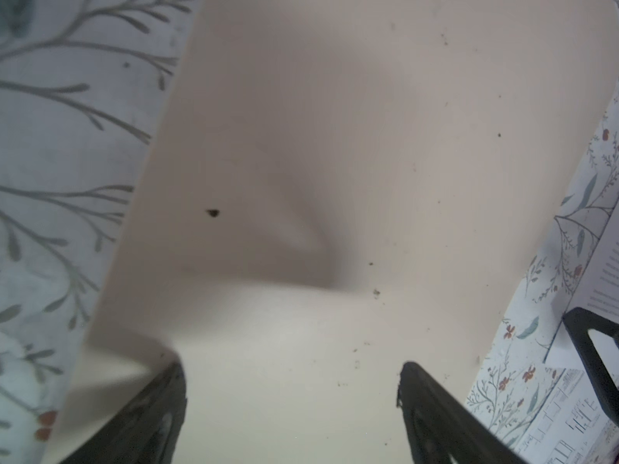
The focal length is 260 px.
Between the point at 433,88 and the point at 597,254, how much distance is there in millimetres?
244

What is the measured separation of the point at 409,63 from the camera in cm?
11.2

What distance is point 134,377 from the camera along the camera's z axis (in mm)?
102

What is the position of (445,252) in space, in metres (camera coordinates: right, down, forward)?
(0.077, 0.011, 0.152)

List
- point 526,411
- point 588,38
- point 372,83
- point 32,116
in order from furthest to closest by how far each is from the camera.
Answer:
point 526,411
point 588,38
point 372,83
point 32,116

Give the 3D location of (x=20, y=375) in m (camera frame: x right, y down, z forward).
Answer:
(-0.102, 0.047, 0.085)

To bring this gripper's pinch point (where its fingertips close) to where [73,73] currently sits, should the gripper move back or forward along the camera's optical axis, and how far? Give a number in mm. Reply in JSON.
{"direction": "back", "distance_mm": 21}

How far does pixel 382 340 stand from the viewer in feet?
0.491

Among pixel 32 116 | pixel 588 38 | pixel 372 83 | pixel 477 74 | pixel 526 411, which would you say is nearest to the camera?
pixel 32 116

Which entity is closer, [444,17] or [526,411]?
[444,17]

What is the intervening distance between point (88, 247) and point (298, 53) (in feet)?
0.323

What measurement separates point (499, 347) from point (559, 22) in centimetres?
20.1

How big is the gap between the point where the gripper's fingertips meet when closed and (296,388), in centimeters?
4.5

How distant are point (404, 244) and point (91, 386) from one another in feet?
0.486

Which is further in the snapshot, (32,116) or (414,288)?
(414,288)

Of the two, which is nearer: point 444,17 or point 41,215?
point 41,215

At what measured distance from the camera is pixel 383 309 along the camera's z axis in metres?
0.144

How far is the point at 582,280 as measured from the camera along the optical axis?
24.3 centimetres

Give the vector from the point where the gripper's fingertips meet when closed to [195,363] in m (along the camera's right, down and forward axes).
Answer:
(-0.044, 0.004, 0.016)

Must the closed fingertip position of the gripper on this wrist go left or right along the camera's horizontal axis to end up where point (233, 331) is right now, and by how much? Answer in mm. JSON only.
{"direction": "left", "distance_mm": 28}

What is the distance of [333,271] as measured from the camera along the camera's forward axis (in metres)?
0.125

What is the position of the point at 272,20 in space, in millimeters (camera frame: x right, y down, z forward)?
(-13, -70, 90)

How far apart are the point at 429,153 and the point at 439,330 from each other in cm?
10.7

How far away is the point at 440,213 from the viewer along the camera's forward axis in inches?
5.58

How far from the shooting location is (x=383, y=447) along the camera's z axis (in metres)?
0.178

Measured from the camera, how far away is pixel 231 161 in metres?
0.096

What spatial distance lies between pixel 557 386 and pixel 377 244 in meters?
0.298
